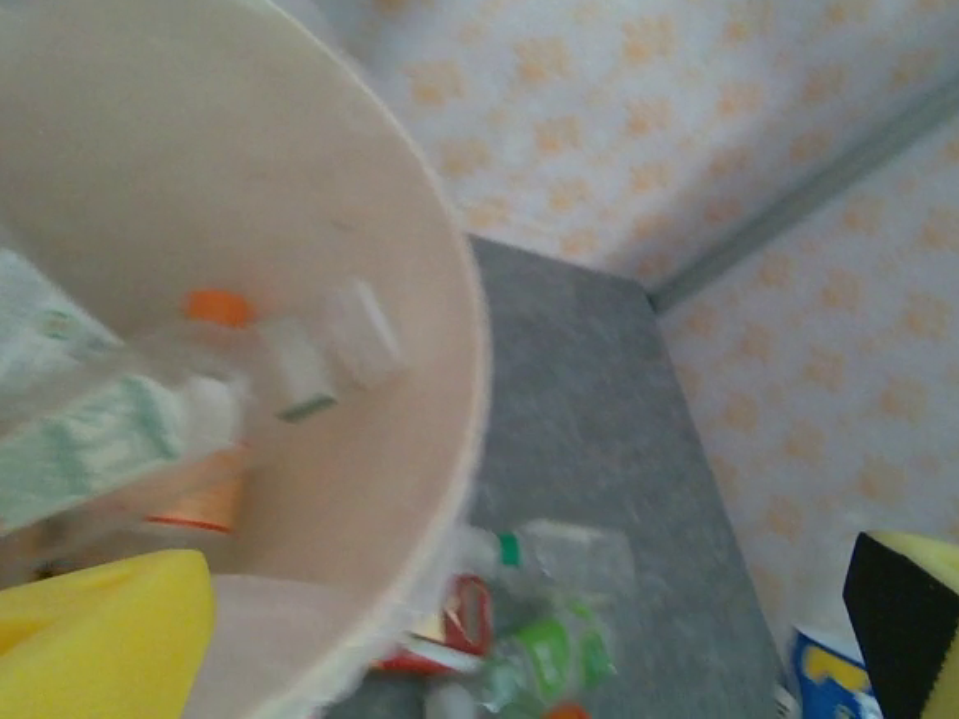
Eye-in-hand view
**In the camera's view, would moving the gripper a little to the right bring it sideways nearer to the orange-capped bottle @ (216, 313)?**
no

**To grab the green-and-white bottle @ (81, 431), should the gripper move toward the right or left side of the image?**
left

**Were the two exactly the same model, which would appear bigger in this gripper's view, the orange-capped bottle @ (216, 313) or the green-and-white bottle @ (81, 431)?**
the green-and-white bottle

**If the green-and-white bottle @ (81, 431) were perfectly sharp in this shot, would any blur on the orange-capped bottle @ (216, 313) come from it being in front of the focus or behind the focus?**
behind the focus

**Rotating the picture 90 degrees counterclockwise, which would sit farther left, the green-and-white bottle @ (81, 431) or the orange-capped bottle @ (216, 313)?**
the orange-capped bottle

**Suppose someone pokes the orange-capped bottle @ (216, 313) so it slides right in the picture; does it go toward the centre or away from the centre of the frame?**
toward the centre

